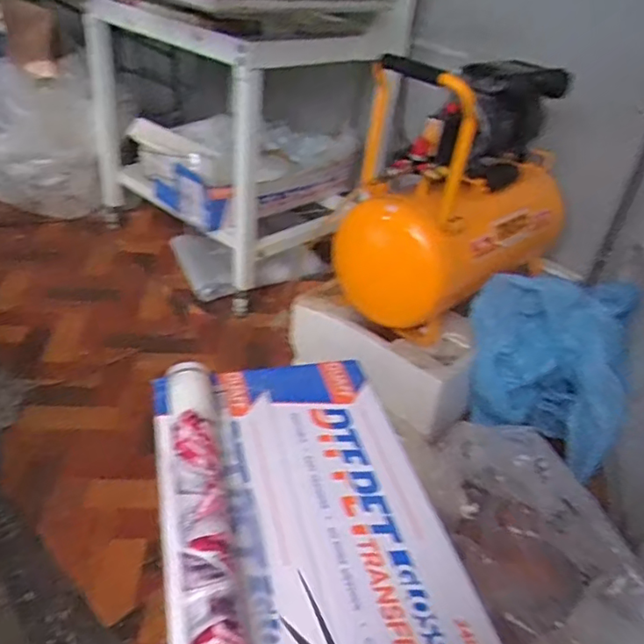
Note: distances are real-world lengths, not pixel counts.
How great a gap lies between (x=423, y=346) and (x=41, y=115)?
1.565 m

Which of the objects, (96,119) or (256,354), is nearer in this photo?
(256,354)

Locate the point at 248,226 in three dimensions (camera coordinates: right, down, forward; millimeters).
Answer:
(-211, -274, 1671)

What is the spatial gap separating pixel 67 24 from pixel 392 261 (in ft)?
5.421

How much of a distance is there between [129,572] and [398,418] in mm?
632

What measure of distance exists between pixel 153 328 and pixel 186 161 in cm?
54.1

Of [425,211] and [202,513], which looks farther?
[425,211]

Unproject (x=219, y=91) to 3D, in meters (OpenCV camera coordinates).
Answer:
(-0.427, -0.961, 2.422)

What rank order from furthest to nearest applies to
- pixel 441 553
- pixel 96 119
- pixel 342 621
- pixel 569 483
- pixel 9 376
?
pixel 96 119, pixel 9 376, pixel 569 483, pixel 441 553, pixel 342 621

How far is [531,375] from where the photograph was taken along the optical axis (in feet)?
4.390

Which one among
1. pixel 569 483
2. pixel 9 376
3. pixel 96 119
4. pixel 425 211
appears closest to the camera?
pixel 569 483

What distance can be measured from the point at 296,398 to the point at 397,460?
0.169m

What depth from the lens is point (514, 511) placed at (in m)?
1.214

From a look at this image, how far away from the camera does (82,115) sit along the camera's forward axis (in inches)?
79.84

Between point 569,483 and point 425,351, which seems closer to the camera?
point 569,483

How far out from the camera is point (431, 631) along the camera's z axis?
0.560 m

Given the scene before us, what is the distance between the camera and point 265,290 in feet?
6.118

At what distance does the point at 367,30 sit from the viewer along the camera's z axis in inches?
69.38

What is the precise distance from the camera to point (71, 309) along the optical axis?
1660 millimetres

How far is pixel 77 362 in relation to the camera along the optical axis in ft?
5.007

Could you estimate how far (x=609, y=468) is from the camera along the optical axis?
1.240 meters

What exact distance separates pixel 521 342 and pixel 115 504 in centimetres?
93.6

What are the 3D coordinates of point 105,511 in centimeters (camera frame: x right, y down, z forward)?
(-42.9, 37.5, 115.0)
